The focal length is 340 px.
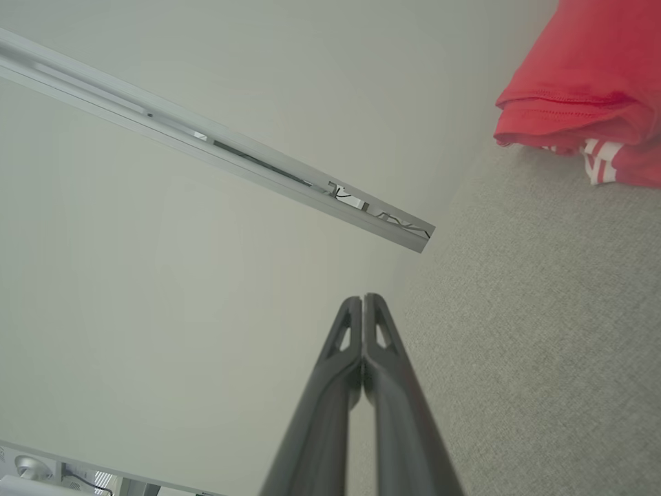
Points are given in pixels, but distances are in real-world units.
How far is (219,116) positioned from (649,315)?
2.363ft

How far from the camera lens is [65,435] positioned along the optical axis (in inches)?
35.96

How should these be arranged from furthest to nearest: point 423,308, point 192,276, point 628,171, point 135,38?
point 192,276 → point 135,38 → point 423,308 → point 628,171

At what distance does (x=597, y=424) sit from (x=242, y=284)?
725 mm

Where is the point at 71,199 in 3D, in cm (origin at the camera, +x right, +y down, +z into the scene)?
(-52.1, -9.7, 73.1)

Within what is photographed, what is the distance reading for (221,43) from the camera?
0.654 m

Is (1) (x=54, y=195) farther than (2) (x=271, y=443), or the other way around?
(2) (x=271, y=443)

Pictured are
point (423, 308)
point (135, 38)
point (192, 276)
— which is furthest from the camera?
point (192, 276)

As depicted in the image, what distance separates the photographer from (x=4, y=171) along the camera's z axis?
2.320 ft

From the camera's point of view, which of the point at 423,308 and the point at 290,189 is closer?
the point at 423,308

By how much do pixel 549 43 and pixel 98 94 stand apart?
0.734 meters

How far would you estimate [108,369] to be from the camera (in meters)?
0.851

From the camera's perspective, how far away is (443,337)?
286 millimetres

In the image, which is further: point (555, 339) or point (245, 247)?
point (245, 247)

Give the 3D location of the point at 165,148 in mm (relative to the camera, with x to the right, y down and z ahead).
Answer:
(-322, -194, 710)

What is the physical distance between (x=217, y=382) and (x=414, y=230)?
0.622 metres

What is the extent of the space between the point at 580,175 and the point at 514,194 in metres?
0.066

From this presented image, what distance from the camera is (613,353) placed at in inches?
5.88

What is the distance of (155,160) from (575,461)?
78.5 cm

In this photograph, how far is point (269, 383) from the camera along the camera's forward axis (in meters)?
0.862

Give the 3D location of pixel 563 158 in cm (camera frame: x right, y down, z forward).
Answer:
(17.6, -6.9, 24.6)

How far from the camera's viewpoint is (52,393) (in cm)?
87.3

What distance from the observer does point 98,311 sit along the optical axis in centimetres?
80.5
